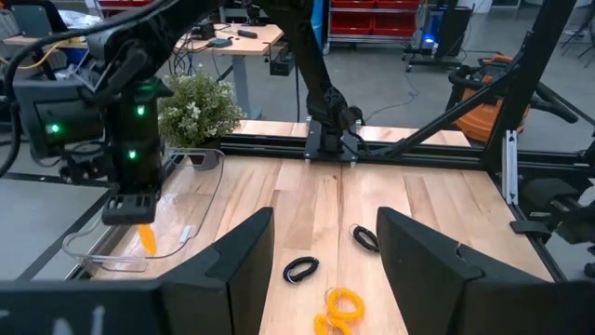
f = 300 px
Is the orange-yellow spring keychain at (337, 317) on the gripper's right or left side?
right
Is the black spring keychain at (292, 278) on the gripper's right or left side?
left
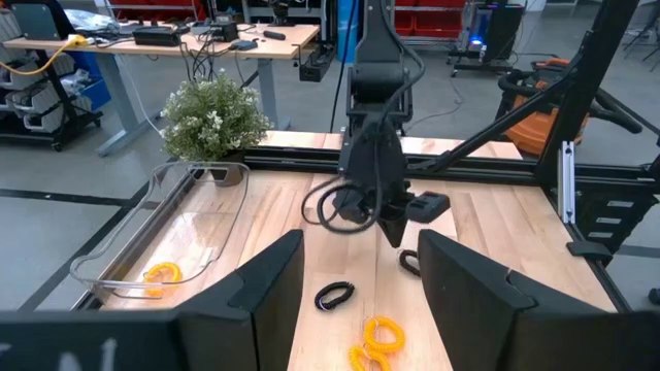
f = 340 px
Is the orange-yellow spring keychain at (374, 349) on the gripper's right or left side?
right
